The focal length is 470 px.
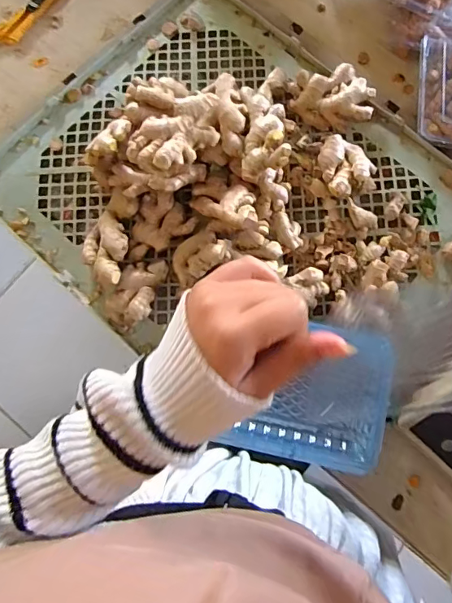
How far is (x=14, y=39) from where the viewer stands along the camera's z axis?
1.923ft

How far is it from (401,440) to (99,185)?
0.456m

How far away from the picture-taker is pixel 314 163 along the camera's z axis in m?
0.528

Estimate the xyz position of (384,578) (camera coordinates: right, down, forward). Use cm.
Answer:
(13.7, 22.8, 43.6)

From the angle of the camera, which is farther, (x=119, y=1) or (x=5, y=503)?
(x=119, y=1)

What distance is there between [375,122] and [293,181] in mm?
126

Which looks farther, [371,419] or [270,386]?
[371,419]

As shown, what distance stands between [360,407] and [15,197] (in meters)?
0.452

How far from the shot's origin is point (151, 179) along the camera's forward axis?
49.3 cm

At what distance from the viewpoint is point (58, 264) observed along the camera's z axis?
1.837 feet

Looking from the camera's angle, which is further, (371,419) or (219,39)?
(219,39)

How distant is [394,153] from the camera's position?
1.696ft

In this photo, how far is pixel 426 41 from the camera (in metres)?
0.485

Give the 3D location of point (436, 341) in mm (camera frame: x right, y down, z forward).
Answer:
(232, 41, 510)

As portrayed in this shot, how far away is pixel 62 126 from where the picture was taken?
1.829 feet

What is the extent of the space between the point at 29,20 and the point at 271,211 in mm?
420

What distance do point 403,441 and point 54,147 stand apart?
53.2 cm

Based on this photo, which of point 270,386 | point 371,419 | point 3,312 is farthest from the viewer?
point 3,312

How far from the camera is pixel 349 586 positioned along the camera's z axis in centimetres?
28.0

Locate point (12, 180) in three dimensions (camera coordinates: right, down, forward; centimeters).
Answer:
(-25.4, -14.9, 56.6)

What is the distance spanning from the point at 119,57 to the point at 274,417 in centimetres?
46.8

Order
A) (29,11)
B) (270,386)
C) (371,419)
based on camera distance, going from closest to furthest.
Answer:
(270,386)
(371,419)
(29,11)

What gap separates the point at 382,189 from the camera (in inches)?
20.23
